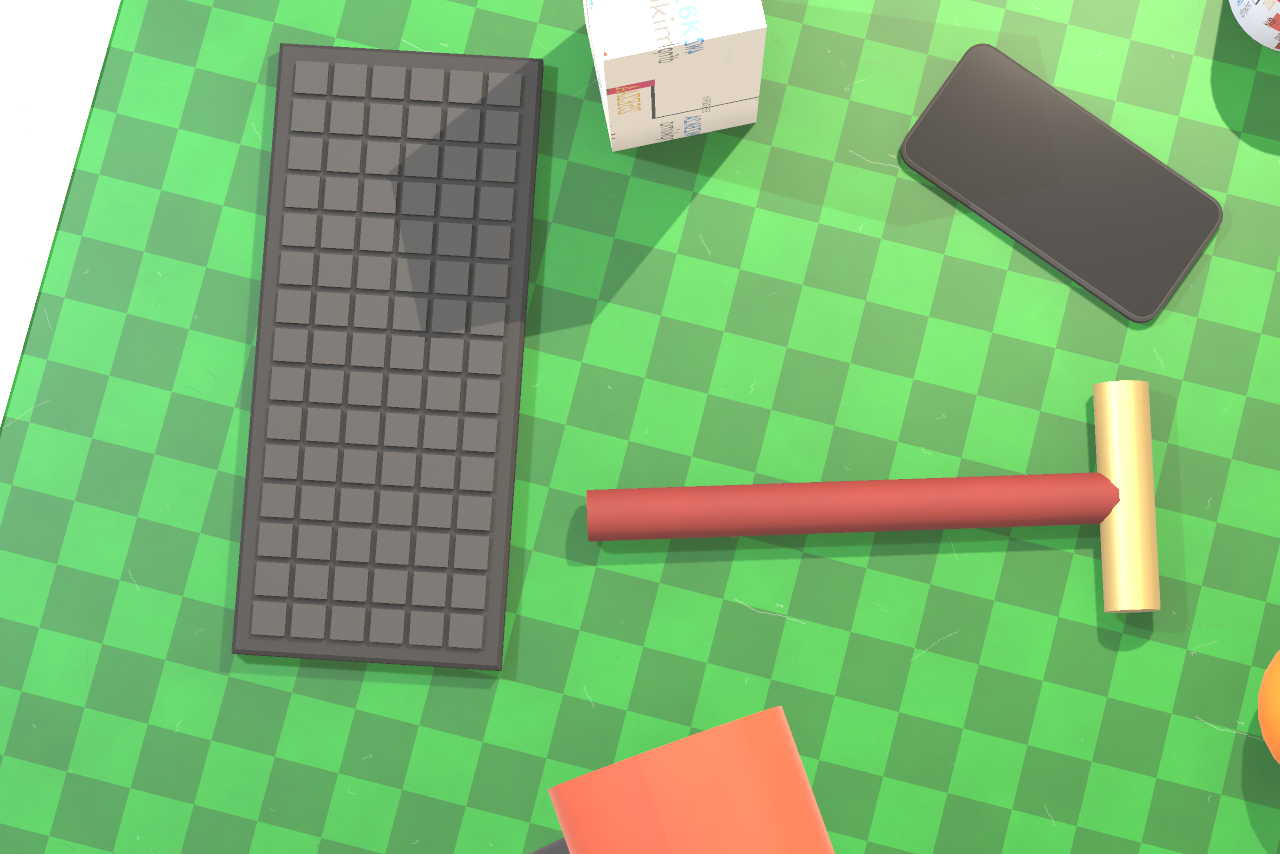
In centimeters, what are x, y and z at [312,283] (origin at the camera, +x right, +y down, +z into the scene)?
(-16.0, -7.0, 151.6)

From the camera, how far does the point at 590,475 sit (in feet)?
4.977

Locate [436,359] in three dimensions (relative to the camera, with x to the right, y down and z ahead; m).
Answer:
(-0.099, -0.033, 1.508)

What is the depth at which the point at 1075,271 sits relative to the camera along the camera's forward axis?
4.980 feet

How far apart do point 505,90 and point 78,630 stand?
33.6 centimetres

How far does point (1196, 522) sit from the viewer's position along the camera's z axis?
1.511m

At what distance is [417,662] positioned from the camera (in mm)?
1494

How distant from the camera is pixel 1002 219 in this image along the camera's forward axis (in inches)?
59.90

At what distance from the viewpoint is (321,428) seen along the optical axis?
59.23 inches

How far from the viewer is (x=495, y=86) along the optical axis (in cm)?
152.4

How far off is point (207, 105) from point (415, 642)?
288 millimetres

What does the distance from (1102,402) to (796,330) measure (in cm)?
15.3

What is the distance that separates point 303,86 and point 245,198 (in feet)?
0.206

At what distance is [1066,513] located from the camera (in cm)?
148.9
